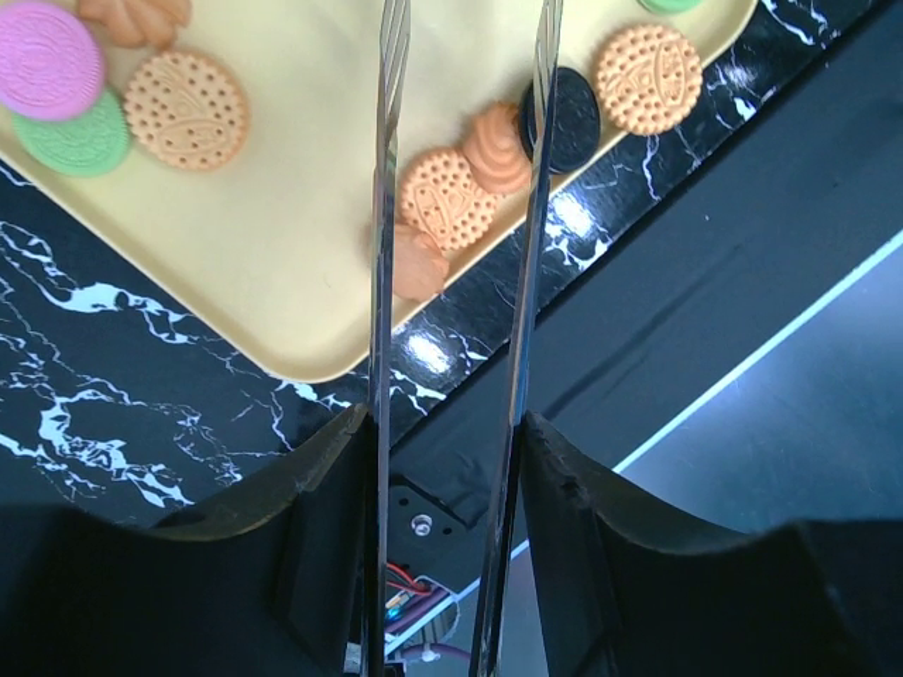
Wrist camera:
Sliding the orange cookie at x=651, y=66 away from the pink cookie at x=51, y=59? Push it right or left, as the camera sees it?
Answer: Right
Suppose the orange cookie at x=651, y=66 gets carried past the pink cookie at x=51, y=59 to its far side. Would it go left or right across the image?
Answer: Left
